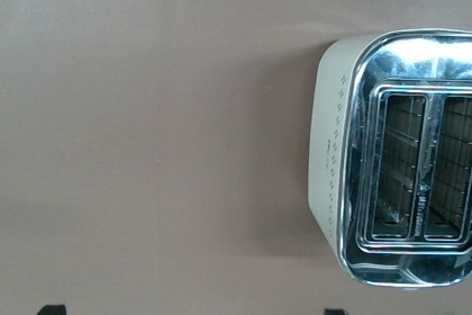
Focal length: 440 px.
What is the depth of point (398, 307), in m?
0.64
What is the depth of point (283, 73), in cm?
55.8
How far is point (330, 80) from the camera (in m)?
0.46
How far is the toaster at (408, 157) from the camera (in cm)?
41.9
